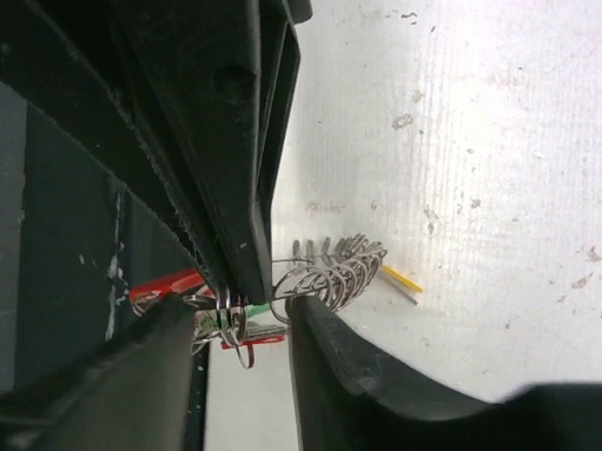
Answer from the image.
[INFO] distance camera to pixel (589, 378): 0.30 m
[INFO] pixel (524, 174) distance from lens: 0.30 m
[INFO] pixel (279, 350) distance to camera: 0.31 m
[INFO] pixel (116, 70) → pixel (524, 174) length: 0.26 m
[INFO] measured distance pixel (589, 378) to pixel (103, 68): 0.31 m
